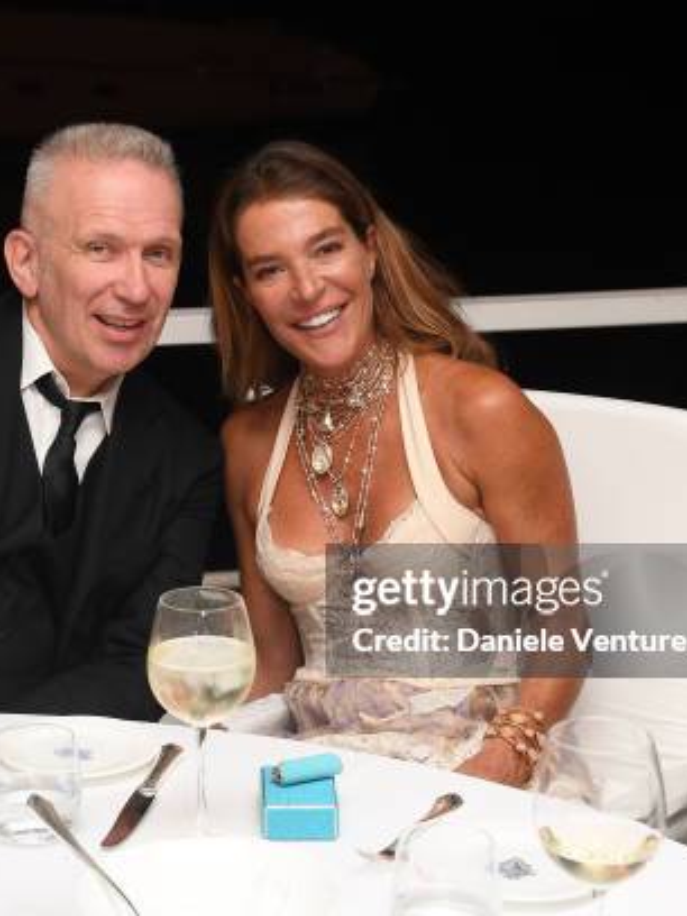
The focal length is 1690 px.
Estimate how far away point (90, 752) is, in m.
1.622
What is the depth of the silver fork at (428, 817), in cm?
147.5
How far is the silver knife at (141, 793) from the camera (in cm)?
150.2
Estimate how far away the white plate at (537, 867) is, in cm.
131.4
